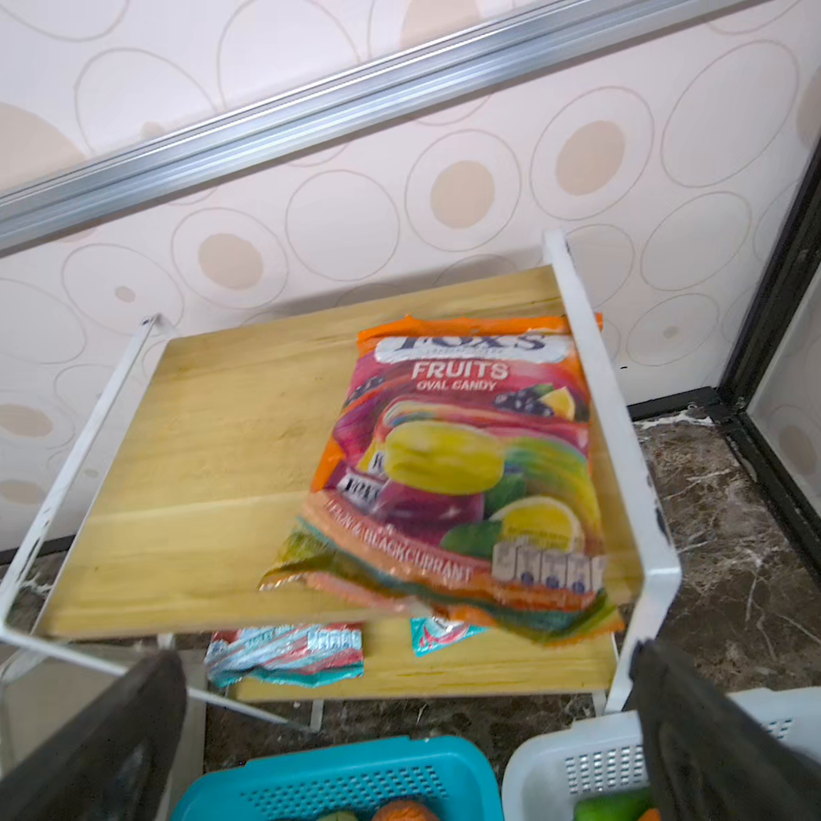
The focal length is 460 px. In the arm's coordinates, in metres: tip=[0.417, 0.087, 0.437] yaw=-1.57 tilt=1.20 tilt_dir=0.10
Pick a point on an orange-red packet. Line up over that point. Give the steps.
Orange-red packet: at (462, 463)
Where the gripper would land: (517, 789)
Offset right in the image ~ 0.011 m (measured parallel to the ground, though from here the point appears left of the landing spot)
Offset up in the image ~ 0.079 m
Image right, in the arm's axes = (cos(yaw), sin(yaw)) = (cos(-1.57), sin(-1.57)) = (0.001, -1.000)
Image up, in the arm's axes = (-sin(yaw), cos(yaw)) = (1.000, 0.001)
Move = offset right * image right + offset up * image up = 0.011 * (0.001, -1.000) + 0.079 * (1.000, 0.001) = (0.079, -0.011) m
Target = tip + move = (0.417, 0.087) + (0.079, -0.011) = (0.496, 0.076) m
Length of the move = sqrt(0.079**2 + (-0.011)**2) = 0.080 m
Lined up before moving (within 0.02 m)? 0.080 >= 0.02, so no
